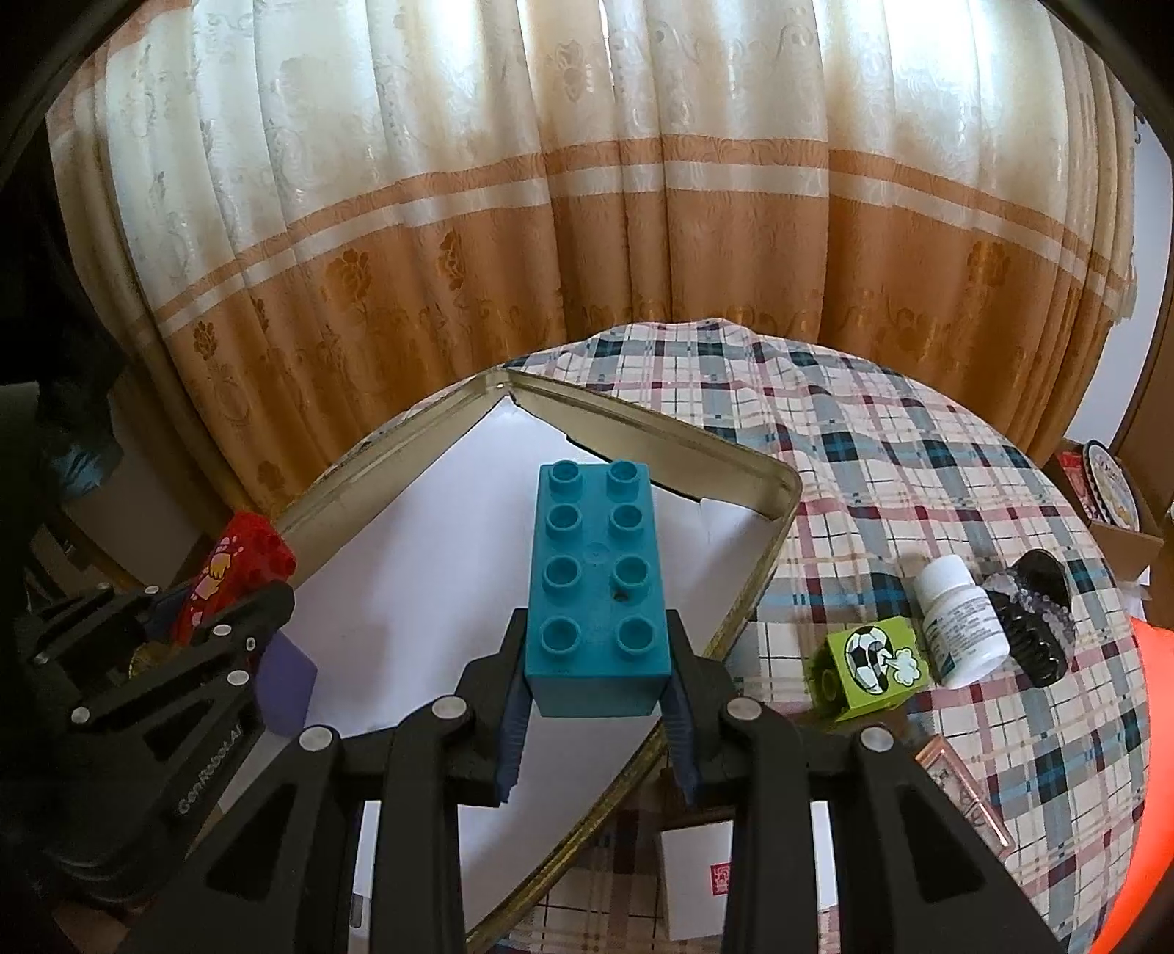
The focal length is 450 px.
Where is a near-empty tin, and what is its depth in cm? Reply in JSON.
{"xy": [764, 478], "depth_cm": 19.3}
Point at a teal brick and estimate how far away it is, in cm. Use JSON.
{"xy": [599, 580], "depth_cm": 10.4}
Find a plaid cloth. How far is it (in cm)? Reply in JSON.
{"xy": [881, 456], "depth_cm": 24.3}
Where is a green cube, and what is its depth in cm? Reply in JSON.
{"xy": [870, 661], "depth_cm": 13.6}
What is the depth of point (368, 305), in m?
0.572
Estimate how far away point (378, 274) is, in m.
0.558
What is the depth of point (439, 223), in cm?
44.4
